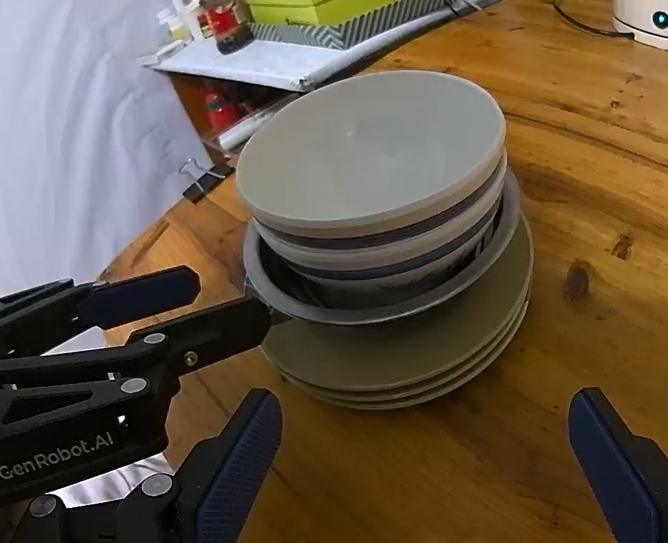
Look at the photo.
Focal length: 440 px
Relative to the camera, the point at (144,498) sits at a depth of 7.4 centimetres.
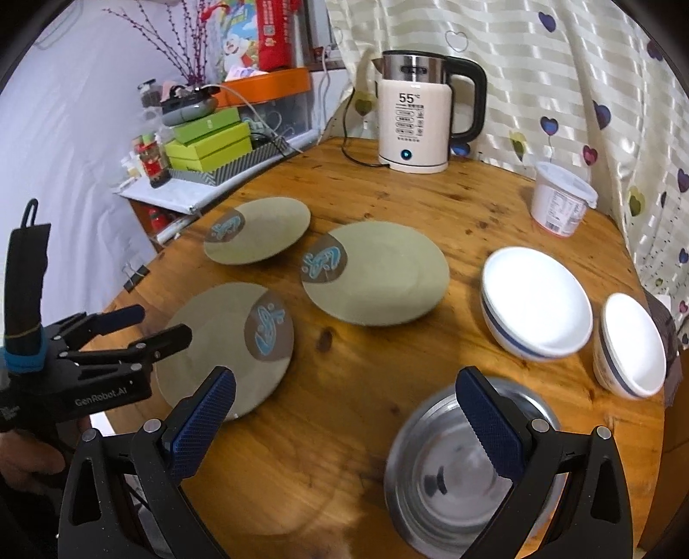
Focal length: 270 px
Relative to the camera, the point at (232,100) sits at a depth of 53.2 centimetres.
